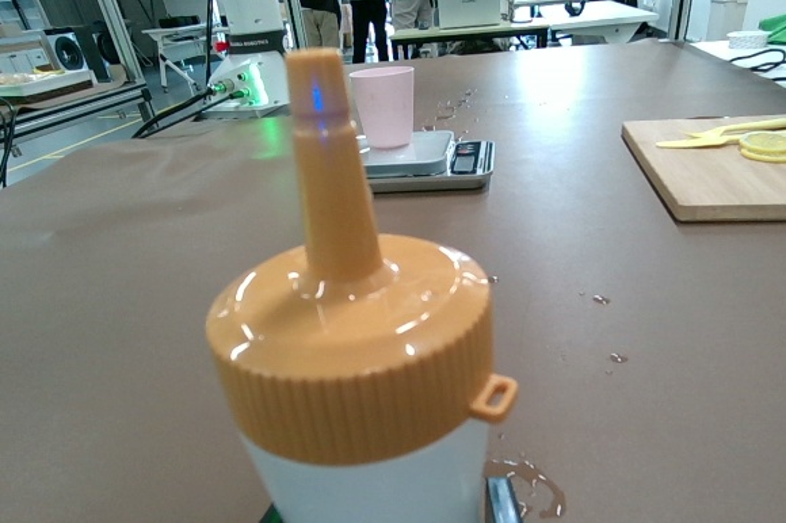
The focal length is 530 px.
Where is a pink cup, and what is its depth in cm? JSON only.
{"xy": [381, 88], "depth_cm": 59.2}
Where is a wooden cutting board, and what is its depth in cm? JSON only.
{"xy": [709, 183], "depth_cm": 51.7}
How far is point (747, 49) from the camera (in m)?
1.329
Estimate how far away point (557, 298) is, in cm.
38.7
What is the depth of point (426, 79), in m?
1.301
